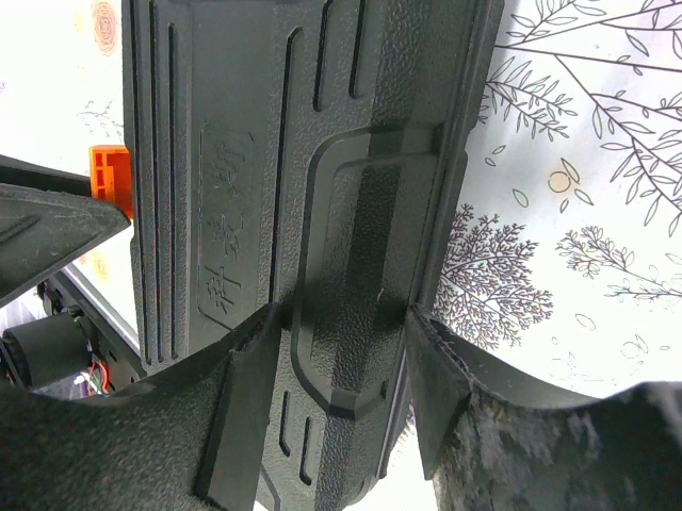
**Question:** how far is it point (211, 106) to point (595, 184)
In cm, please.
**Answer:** About 13.6 centimetres

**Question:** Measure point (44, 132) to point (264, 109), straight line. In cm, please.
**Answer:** About 36.8 centimetres

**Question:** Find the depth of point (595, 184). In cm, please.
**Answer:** About 14.1 centimetres

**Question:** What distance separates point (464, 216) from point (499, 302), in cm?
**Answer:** About 3.8 centimetres

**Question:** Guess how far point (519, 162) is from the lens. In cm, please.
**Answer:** About 15.3 centimetres

